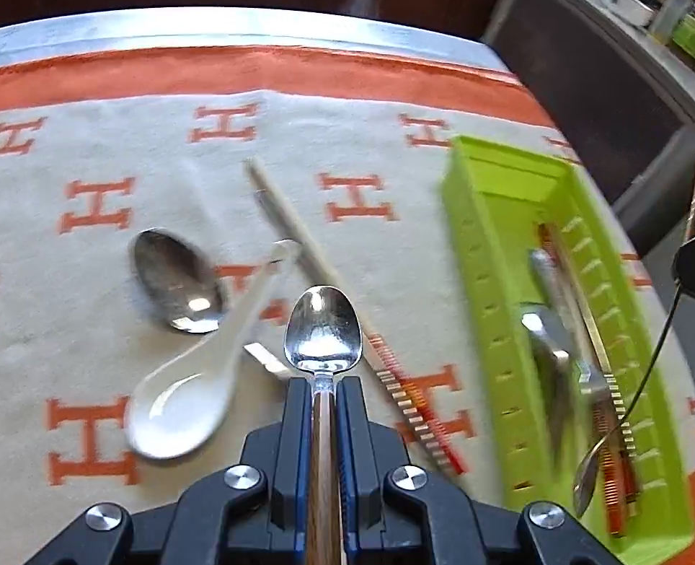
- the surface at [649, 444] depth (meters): 0.22
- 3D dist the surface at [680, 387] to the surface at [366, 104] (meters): 0.37
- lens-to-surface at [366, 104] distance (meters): 0.37
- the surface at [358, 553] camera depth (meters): 0.07
